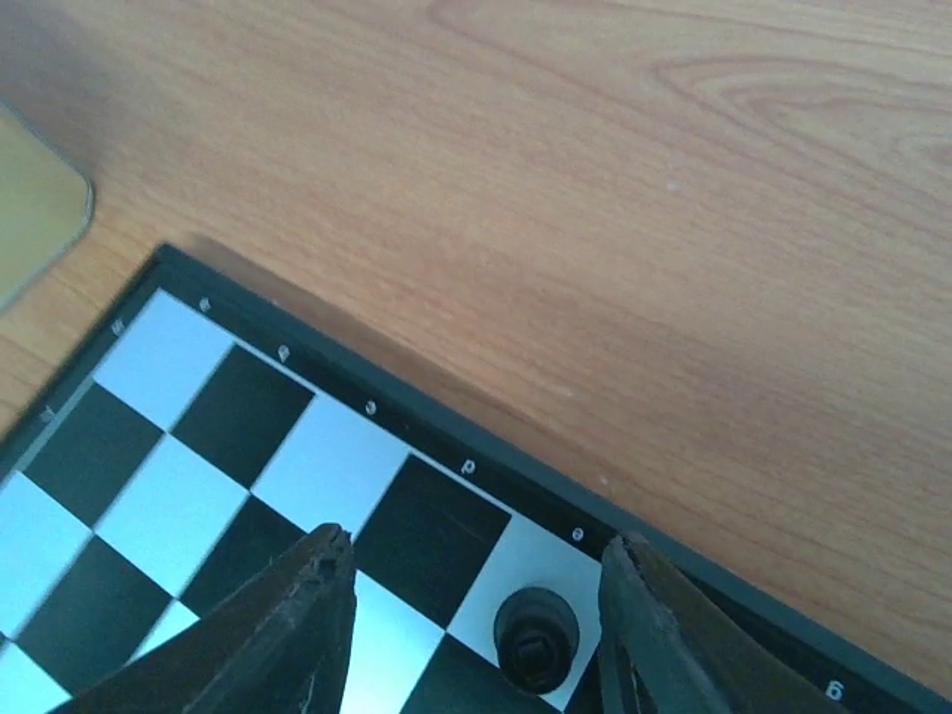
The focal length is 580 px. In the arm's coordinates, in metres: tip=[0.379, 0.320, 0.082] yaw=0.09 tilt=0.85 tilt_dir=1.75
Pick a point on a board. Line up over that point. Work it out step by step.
Board: pixel (210, 427)
Where the gripper would land: (507, 558)
Error right in the picture ≈ -0.082 m
Error up in the picture ≈ 0.035 m
Picture right, in the arm's axes = (cos(yaw), sin(yaw)) = (cos(0.09), sin(0.09)) = (0.996, 0.090)
Picture up, in the arm's axes = (-sin(yaw), cos(yaw)) = (-0.090, 0.996)
Move = error right × picture right + error up × picture up = -0.082 × (0.996, 0.090) + 0.035 × (-0.090, 0.996) = (-0.085, 0.027) m
New position = tip + move = (0.379, 0.320) + (-0.085, 0.027) = (0.294, 0.347) m
Distance to move = √((-0.085)² + 0.027²) = 0.089 m
Lined up already (within 0.02 m)? 0.089 ≥ 0.02, so no
